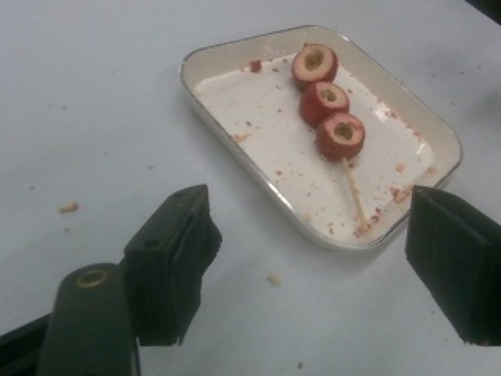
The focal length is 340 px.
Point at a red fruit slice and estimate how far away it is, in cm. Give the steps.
Location: (324, 99)
Opposite edges: (299, 112), (344, 90)
Size in the image = √((344 - 299)² + (112 - 90)²) = 50 px
Physical size ≈ 3.2 cm
Depth = focal length · physical size / size in the image = 340 · 3.2 / 50 = 21.8 cm
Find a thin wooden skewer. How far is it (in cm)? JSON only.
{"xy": [345, 163], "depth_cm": 20.2}
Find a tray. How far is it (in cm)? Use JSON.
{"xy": [245, 101], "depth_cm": 21.2}
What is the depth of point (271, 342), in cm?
13.9
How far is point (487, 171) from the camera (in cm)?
25.5
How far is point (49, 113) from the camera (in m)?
0.167
